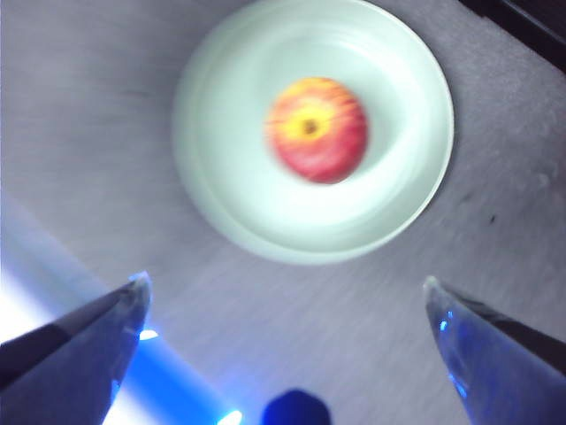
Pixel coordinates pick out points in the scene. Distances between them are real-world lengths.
(1) Tell me the distance between the point at (275, 264) and the point at (488, 16). A rough figure will do. Say it as you would aloud.
Solution: Twenty-five centimetres.
(2) Tell me the distance between the point at (271, 255) and the point at (500, 152). A rough figure will do. Say it as you would aloud.
Solution: Nineteen centimetres.
(3) Tell me the distance between the point at (149, 226) and the point at (523, 295). A rough figure will do. Say it as you would aloud.
Solution: Twenty-nine centimetres.
(4) The point at (275, 264): less than 70 centimetres from camera? (Y/N)
Solution: Y.
(5) Give the depth of the point at (500, 152) relative to the camera. A rough figure will do. Say it as you would aloud.
Solution: Thirty centimetres.
(6) What is the distance between the camera and the point at (279, 273)? A rough figure will do. Say it as you would aloud.
Solution: Thirty-one centimetres.
